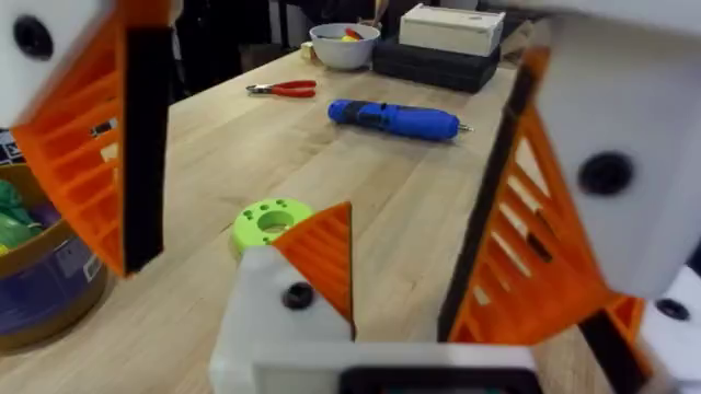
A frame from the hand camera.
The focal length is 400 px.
How much distance separates the camera from the pale wooden workbench located at (438,208) (inches)? Answer: 18.8
Of the spot at (331,16) and the blue electric screwdriver located at (397,118), which is a longer way from the camera? Answer: spot at (331,16)
Of the white box located at (451,27) and the disc located at (271,220), which lies nearer to the camera? Answer: disc
What's the straight distance from the pale wooden workbench located at (438,208) over to the white box located at (451,27) (inches)? Answer: 18.3
Tell me the distance between the blue electric screwdriver located at (397,118) and the disc located at (271,220). (Unit: inches) Answer: 10.8
Can you estimate how far the spot at (331,16) is from the spot at (497,257) (inches)? Answer: 67.5
Please tell me whether the spot at (554,247) or the spot at (454,137) is farther from the camera. Answer: spot at (454,137)
